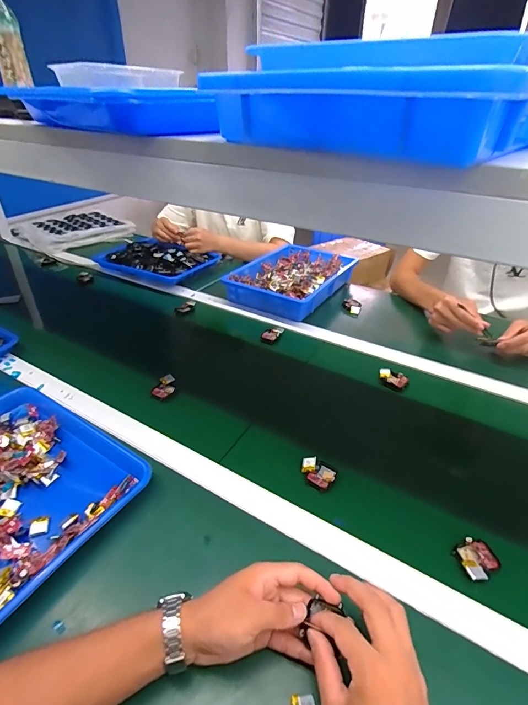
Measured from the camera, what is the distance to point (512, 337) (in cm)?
71.7

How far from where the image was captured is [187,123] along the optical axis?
0.298 metres

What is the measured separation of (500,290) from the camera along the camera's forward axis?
3.034 feet

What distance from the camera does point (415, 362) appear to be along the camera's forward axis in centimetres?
72.3

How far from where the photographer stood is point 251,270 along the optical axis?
1025 mm

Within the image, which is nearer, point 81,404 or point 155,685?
point 155,685

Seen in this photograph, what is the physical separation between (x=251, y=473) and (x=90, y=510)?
8.35 inches

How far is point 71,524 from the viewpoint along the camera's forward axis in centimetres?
44.7

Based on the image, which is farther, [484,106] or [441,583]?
[441,583]

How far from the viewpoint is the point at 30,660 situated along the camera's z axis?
309mm

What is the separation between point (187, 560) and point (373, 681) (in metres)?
0.238

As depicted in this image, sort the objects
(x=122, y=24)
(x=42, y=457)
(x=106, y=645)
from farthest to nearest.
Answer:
1. (x=122, y=24)
2. (x=42, y=457)
3. (x=106, y=645)

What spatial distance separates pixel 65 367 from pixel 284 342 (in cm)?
49.2

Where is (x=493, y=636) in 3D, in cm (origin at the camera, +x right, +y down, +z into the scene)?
(23.2, 28.6, 37.4)

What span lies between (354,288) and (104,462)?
2.660 feet

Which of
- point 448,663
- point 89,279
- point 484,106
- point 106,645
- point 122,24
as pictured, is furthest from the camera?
point 122,24

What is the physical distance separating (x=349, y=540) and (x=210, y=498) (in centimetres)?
18.3

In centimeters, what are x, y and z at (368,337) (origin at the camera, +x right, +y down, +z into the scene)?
(24.7, -3.6, 87.1)

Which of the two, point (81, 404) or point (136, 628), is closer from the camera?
point (136, 628)

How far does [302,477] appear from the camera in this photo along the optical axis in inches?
20.49

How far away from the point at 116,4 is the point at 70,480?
2289mm

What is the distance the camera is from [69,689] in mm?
294

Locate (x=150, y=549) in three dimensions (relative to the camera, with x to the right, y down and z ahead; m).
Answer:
(-0.135, 0.233, 0.439)
